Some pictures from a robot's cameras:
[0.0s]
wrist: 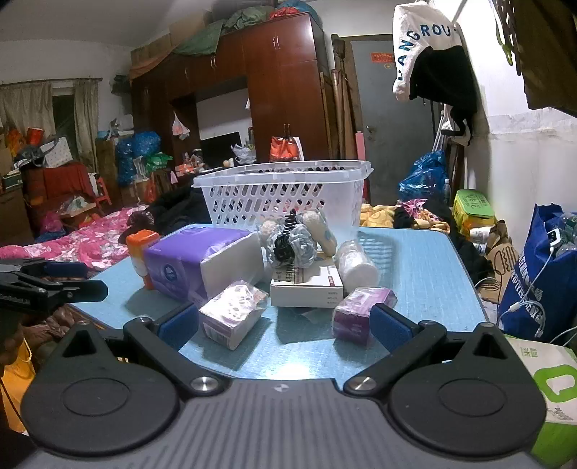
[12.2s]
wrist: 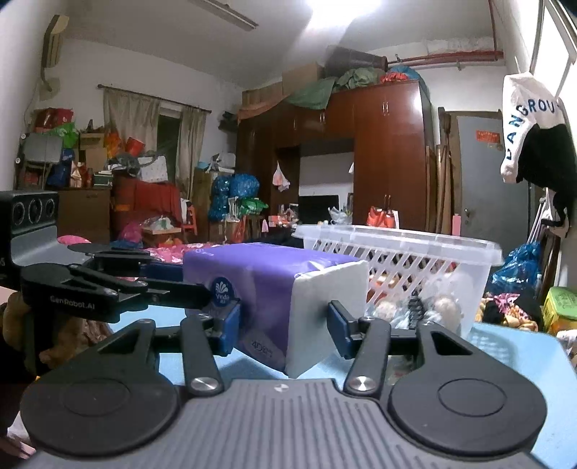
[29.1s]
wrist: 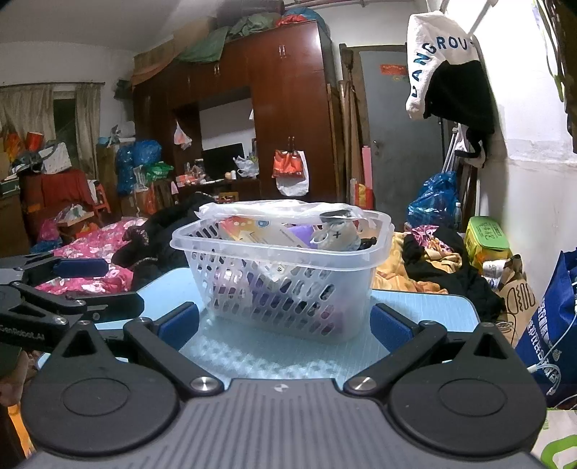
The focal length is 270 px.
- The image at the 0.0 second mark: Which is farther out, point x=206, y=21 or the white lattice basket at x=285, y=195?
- Point x=206, y=21.
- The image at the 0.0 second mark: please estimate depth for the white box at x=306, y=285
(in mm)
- 251 millimeters.
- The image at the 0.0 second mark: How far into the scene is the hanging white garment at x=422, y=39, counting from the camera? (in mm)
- 926 millimeters.
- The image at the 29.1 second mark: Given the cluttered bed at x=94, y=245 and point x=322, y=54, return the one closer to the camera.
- The cluttered bed at x=94, y=245.
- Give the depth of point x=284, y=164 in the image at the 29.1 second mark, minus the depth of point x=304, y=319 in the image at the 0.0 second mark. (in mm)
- 2232 millimeters.
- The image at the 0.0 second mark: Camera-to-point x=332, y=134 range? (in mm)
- 2535 millimeters.
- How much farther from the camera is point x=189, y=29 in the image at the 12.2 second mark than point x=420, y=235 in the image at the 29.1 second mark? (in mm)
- 1379 millimeters.
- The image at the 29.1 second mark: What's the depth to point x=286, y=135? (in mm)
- 2469 millimeters.
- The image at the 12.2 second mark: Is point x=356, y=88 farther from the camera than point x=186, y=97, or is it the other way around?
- Point x=186, y=97.
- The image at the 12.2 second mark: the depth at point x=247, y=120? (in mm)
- 3728 millimeters.
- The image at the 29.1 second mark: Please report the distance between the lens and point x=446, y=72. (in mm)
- 903 millimeters.
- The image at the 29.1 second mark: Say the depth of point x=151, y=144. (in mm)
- 2871 millimeters.
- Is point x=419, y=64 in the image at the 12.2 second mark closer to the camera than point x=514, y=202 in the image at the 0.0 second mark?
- No.
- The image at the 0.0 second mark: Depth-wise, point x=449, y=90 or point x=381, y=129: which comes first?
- Point x=449, y=90.
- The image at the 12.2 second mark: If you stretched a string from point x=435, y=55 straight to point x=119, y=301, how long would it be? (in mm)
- 3609 millimeters.
